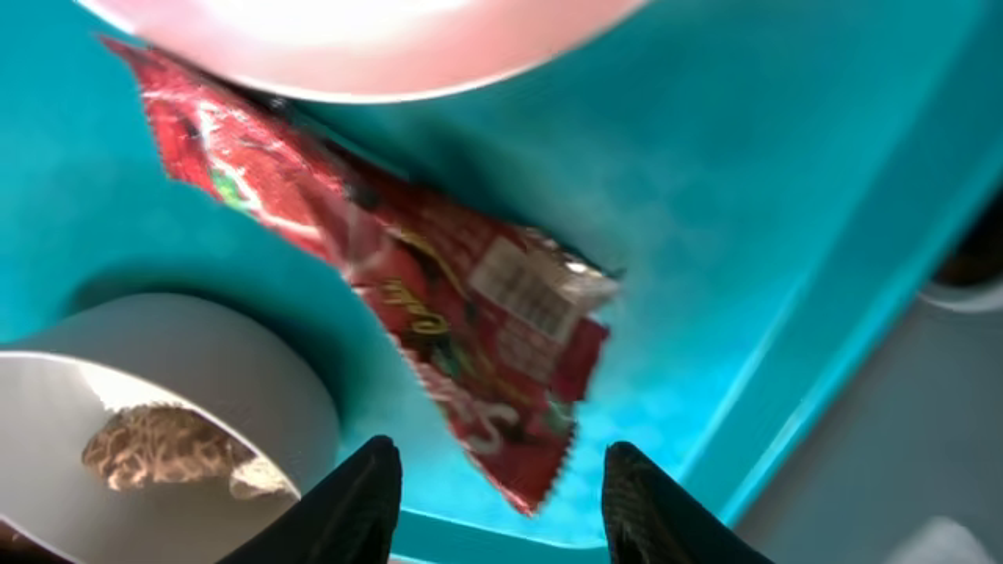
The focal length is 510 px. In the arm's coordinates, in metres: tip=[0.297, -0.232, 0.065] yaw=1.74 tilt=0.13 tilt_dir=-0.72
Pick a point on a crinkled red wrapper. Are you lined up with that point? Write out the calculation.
Crinkled red wrapper: at (423, 282)
Where the gripper would land: (513, 349)
Offset right in the image ≈ -0.020 m
Offset up in the image ≈ 0.019 m
Image right, in the arm's axes = (cos(yaw), sin(yaw)) = (cos(1.74), sin(1.74)) = (-0.168, 0.986)
Image up, in the arm's axes = (-sin(yaw), cos(yaw)) = (-0.986, -0.168)
Move = offset right × image right + offset up × image up = -0.020 × (-0.168, 0.986) + 0.019 × (-0.986, -0.168) = (-0.015, -0.023) m
New position = tip + move = (0.297, -0.232) + (-0.015, -0.023) = (0.282, -0.255) m
Distance to move = √((-0.015)² + (-0.023)²) = 0.027 m
Lined up (within 0.02 m)? 0.027 ≥ 0.02, so no
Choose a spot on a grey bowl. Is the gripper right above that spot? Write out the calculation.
Grey bowl: at (173, 368)
Where the gripper would land: (513, 349)
Offset right in the image ≈ -0.091 m
Offset up in the image ≈ -0.013 m
Image right, in the arm's axes = (cos(yaw), sin(yaw)) = (cos(1.74), sin(1.74)) = (-0.168, 0.986)
Image up, in the arm's axes = (-sin(yaw), cos(yaw)) = (-0.986, -0.168)
Move = offset right × image right + offset up × image up = -0.091 × (-0.168, 0.986) + (-0.013) × (-0.986, -0.168) = (0.028, -0.088) m
New position = tip + move = (0.297, -0.232) + (0.028, -0.088) = (0.325, -0.320) m
Distance to move = √(0.028² + (-0.088)²) = 0.092 m
Lined up (within 0.02 m)? 0.092 ≥ 0.02, so no
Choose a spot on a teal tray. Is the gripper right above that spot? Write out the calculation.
Teal tray: at (737, 204)
Where the gripper would land: (513, 349)
Offset right in the image ≈ 0.056 m
Offset up in the image ≈ 0.028 m
Image right, in the arm's axes = (cos(yaw), sin(yaw)) = (cos(1.74), sin(1.74)) = (-0.168, 0.986)
Image up, in the arm's axes = (-sin(yaw), cos(yaw)) = (-0.986, -0.168)
Move = offset right × image right + offset up × image up = 0.056 × (-0.168, 0.986) + 0.028 × (-0.986, -0.168) = (-0.037, 0.051) m
New position = tip + move = (0.297, -0.232) + (-0.037, 0.051) = (0.260, -0.181) m
Distance to move = √((-0.037)² + 0.051²) = 0.063 m
Lined up (within 0.02 m)? 0.063 ≥ 0.02, so no
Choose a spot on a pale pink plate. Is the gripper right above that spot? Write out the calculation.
Pale pink plate: at (392, 38)
Where the gripper would land: (513, 349)
Offset right in the image ≈ -0.029 m
Offset up in the image ≈ 0.067 m
Image right, in the arm's axes = (cos(yaw), sin(yaw)) = (cos(1.74), sin(1.74)) = (-0.168, 0.986)
Image up, in the arm's axes = (-sin(yaw), cos(yaw)) = (-0.986, -0.168)
Move = offset right × image right + offset up × image up = -0.029 × (-0.168, 0.986) + 0.067 × (-0.986, -0.168) = (-0.061, -0.040) m
New position = tip + move = (0.297, -0.232) + (-0.061, -0.040) = (0.236, -0.272) m
Distance to move = √((-0.061)² + (-0.040)²) = 0.073 m
Lined up (within 0.02 m)? 0.073 ≥ 0.02, so no
